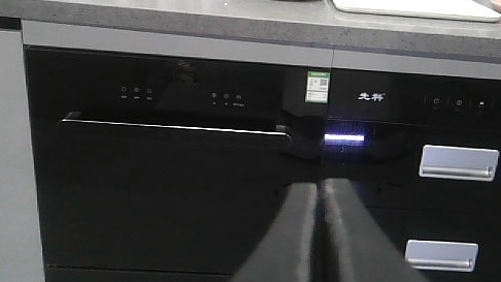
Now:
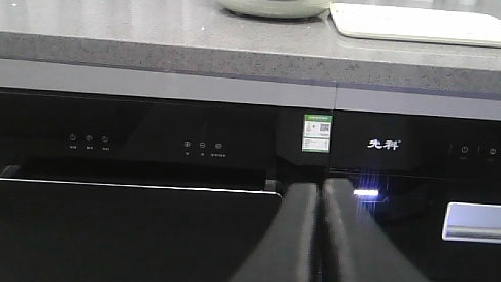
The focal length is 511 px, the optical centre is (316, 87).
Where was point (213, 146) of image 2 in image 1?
[235, 97]
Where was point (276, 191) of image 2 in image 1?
[286, 133]
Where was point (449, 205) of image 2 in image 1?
[424, 147]
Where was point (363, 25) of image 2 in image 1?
[356, 3]
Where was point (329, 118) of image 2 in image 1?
[327, 74]
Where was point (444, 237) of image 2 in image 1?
[421, 174]
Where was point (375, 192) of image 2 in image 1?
[365, 136]
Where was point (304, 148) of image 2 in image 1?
[307, 99]
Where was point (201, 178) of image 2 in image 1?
[224, 123]
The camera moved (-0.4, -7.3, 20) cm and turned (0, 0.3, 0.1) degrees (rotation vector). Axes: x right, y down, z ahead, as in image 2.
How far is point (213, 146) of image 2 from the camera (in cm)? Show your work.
Match in image 1: (235, 97)
Lens distortion: small
Without the rotation = (235, 97) rotated by (0, -0.3, -0.1) degrees = (232, 97)
Parallax in y = 97 - 146 = -49 px
Pixels from centre = 97 - 87 = 10 px
Depth = (focal length * move down - pixels from centre * move ahead) / parallax = (511 * (-7.3) - 10 * 20) / (-49) = (-3730.3 - 200) / (-49) = -3930.3 / (-49) = 80.2 cm
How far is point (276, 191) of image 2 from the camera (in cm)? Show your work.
Match in image 1: (286, 133)
Lens distortion: small
Without the rotation = (286, 133) rotated by (0, -0.3, -0.1) degrees = (283, 133)
Parallax in y = 133 - 191 = -58 px
Pixels from centre = 133 - 87 = 46 px
Depth = (focal length * move down - pixels from centre * move ahead) / parallax = (511 * (-7.3) - 46 * 20) / (-58) = (-3730.3 - 920) / (-58) = -4650.3 / (-58) = 80.2 cm
